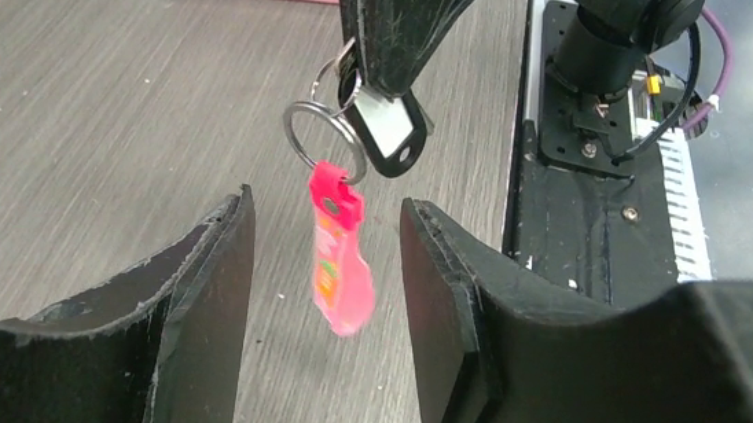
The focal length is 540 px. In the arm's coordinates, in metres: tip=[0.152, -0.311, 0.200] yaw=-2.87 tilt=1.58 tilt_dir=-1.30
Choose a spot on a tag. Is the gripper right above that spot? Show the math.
Tag: pixel (344, 294)
Spot straight below the gripper: (321, 401)
Error right in the image ≈ 0.007 m
Error up in the image ≈ 0.010 m
Image right, in the arm's axes = (cos(yaw), sin(yaw)) = (cos(-2.87), sin(-2.87)) = (-0.963, -0.268)
Image up, in the arm's axes = (-sin(yaw), cos(yaw)) = (0.268, -0.963)
Move = error right × image right + error up × image up = 0.007 × (-0.963, -0.268) + 0.010 × (0.268, -0.963) = (-0.004, -0.012) m
New position = tip + move = (0.152, -0.311) + (-0.004, -0.012) = (0.148, -0.323) m
Length of the move = √((-0.004)² + (-0.012)²) = 0.013 m
Lined up (within 0.02 m)? 0.013 < 0.02, so yes
